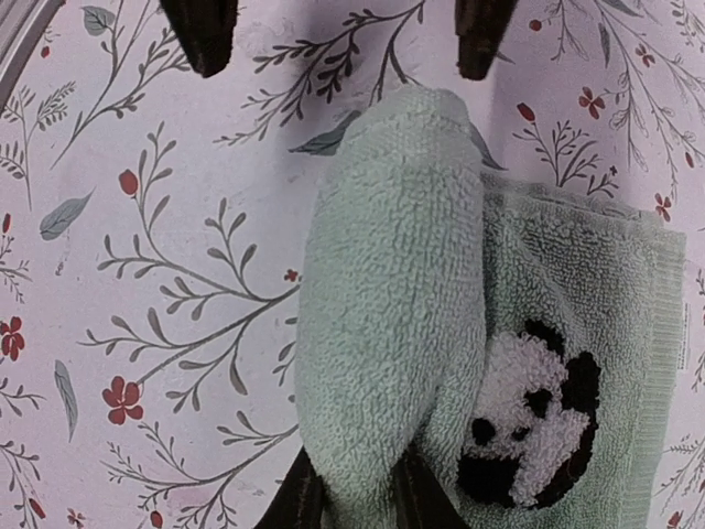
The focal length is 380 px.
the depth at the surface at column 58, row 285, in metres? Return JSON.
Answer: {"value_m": 0.112}
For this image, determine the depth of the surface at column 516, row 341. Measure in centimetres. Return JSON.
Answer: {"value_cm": 10.8}
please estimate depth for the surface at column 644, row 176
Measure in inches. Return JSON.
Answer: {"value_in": 4.9}
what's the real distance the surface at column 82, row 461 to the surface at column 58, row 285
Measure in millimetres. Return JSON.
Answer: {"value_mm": 69}
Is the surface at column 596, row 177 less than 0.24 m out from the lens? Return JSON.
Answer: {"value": true}
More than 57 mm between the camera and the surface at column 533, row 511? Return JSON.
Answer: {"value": true}
